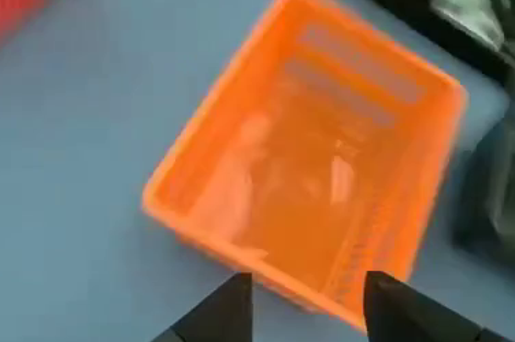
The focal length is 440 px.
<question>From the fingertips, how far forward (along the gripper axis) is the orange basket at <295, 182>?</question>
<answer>Approx. 14.6 cm</answer>
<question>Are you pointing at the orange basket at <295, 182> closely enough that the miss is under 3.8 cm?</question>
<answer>Yes</answer>
